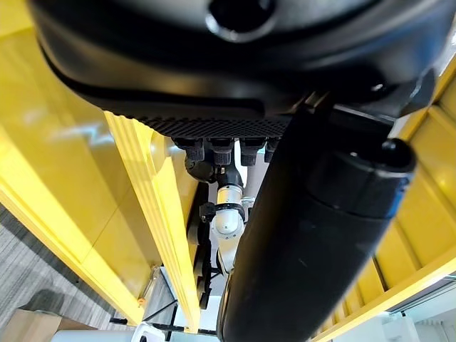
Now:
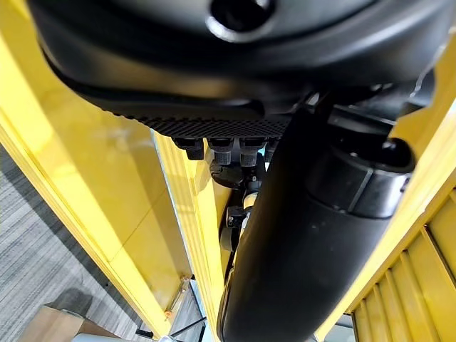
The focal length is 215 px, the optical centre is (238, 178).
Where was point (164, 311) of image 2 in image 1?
[137, 298]
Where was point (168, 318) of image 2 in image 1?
[141, 304]
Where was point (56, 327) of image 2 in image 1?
[35, 327]
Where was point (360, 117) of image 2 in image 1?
on the gripper
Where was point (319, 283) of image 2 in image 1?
on the gripper
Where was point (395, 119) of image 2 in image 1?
on the gripper
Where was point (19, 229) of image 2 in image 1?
out of view
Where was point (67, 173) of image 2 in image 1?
[29, 183]
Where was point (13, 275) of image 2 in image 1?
out of view
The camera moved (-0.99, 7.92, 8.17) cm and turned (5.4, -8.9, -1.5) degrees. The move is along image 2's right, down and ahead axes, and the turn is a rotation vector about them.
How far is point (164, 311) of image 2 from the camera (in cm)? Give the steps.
In image 1: (137, 298)
Lens distortion: small
With the camera's turn undone = (137, 298) rotated by (-5.4, 8.9, 1.5) degrees = (168, 315)
Parallax in x = 168 - 164 = 4 px, too small to triangulate
Estimated depth: about 116.6 cm
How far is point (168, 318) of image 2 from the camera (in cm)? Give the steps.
In image 1: (141, 304)
Lens distortion: small
With the camera's turn undone = (141, 304) rotated by (-5.4, 8.9, 1.5) degrees = (171, 322)
Parallax in y = 322 - 318 = 4 px, too small to triangulate
Estimated depth: about 117.5 cm
